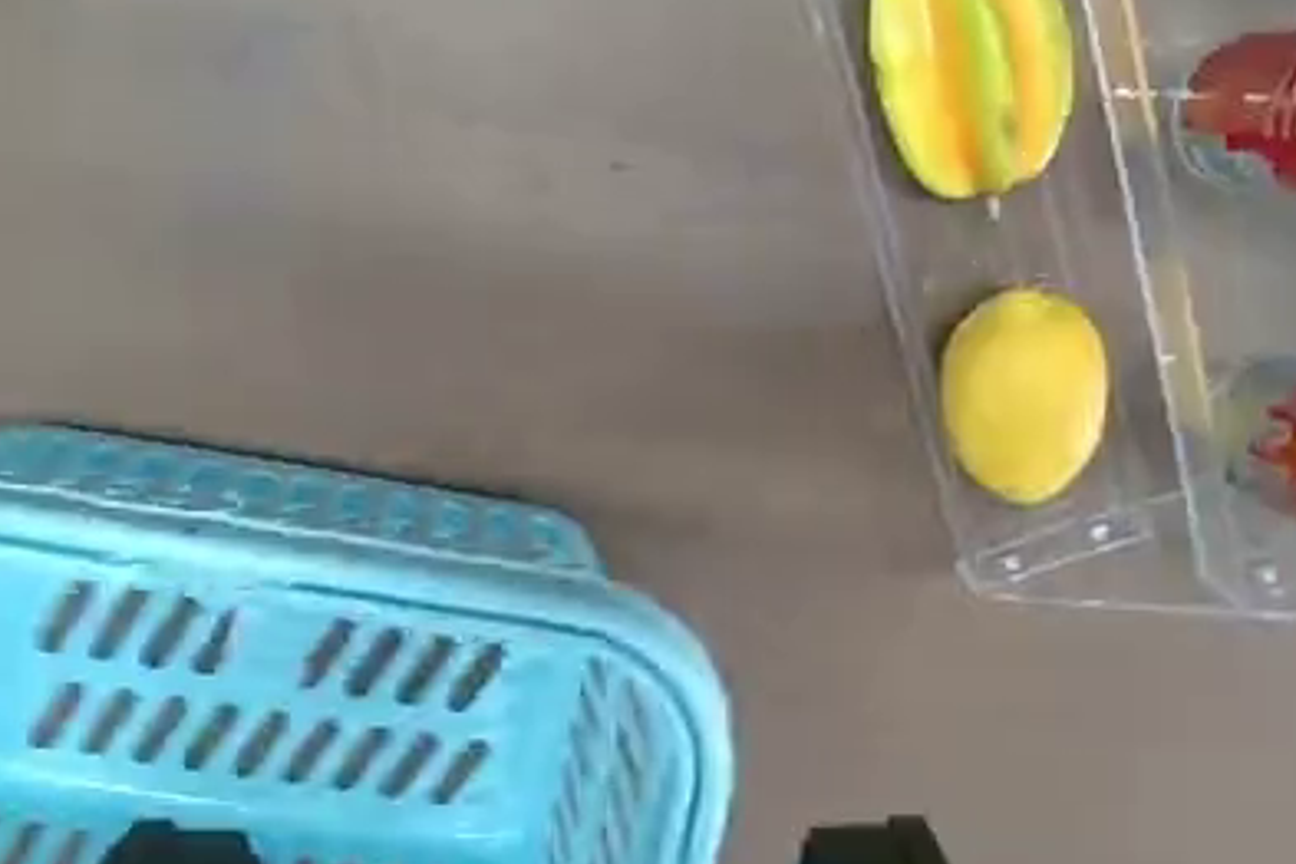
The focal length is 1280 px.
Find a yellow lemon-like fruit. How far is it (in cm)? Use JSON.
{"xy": [971, 18], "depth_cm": 43.6}
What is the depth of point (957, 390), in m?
0.50
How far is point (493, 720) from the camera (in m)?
0.56
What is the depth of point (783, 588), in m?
0.56
